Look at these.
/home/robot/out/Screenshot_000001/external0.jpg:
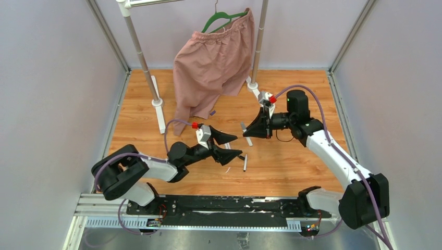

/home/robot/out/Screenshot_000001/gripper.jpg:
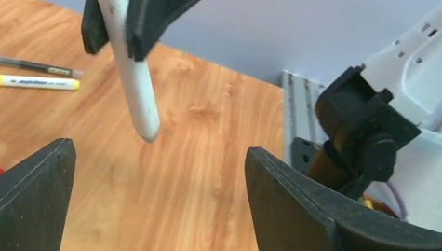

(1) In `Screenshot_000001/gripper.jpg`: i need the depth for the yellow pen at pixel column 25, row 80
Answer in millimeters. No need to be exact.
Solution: 447 mm
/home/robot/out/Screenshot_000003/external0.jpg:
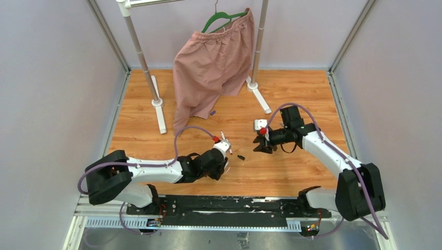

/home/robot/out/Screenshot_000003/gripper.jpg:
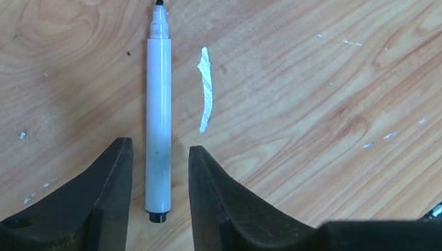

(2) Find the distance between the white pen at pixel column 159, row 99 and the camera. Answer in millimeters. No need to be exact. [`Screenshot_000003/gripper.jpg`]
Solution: 150 mm
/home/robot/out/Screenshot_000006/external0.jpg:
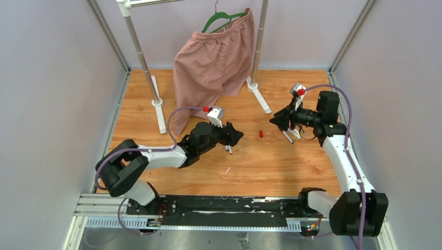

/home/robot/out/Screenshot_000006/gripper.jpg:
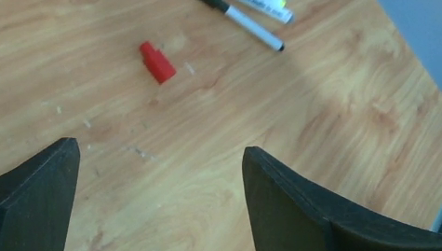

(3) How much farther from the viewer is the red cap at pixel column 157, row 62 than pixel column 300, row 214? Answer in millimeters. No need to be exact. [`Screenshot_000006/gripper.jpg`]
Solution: 210 mm
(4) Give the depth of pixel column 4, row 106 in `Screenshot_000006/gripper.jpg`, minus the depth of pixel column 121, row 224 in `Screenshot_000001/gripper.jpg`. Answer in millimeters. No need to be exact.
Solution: -127 mm
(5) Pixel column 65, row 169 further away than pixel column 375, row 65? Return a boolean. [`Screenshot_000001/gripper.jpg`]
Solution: False
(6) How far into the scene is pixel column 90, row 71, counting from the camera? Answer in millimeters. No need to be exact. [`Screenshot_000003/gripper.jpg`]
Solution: 146 mm
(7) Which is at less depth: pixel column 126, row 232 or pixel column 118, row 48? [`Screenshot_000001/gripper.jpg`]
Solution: Pixel column 118, row 48
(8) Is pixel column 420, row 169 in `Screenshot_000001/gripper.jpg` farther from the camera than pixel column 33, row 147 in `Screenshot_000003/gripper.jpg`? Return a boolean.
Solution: True
